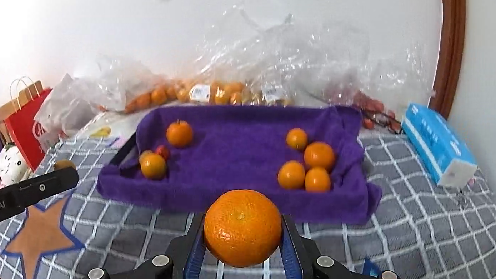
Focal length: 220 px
From where the picture was taken, the purple towel at 238,150 is about 12.9 in away.
The camera sees the orange at 241,224 at a depth of 3.9 in.
The real-world width of the orange at 241,224 is close to 1.5 in.
